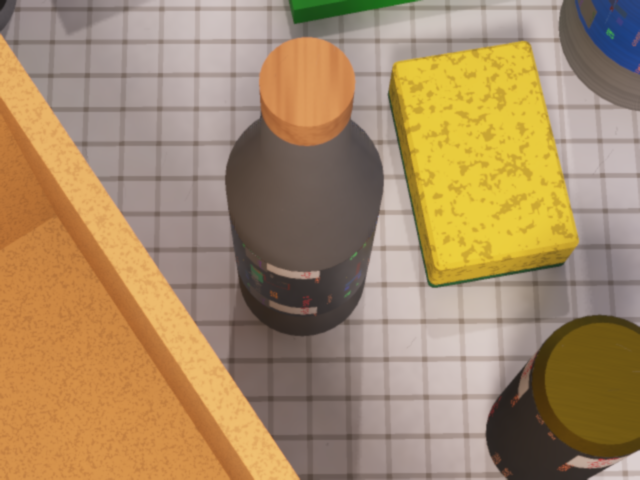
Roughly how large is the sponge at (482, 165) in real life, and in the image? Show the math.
True span: about 10.7 cm
Edge pixels: (458, 51), (506, 275)
Apparent span = sqrt((506 - 458)^2 + (275 - 51)^2) = 229 px
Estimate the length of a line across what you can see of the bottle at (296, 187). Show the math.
True span: about 5.8 cm
Edge pixels: (227, 197), (383, 176)
Apparent span = sqrt((383 - 227)^2 + (197 - 176)^2) = 157 px
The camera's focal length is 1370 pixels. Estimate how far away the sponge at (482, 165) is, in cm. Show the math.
Depth = focal length * true span / apparent span = 1370 * 10.7 / 229 = 64.0 cm
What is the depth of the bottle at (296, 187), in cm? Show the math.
Depth = focal length * true span / apparent span = 1370 * 5.8 / 157 = 50.6 cm
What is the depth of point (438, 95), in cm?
63.5
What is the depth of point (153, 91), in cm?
67.1
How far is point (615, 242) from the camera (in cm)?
65.4
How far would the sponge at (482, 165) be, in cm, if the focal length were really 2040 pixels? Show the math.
Depth = focal length * true span / apparent span = 2040 * 10.7 / 229 = 95.3 cm
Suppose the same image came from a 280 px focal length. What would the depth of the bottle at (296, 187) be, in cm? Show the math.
Depth = focal length * true span / apparent span = 280 * 5.8 / 157 = 10.3 cm
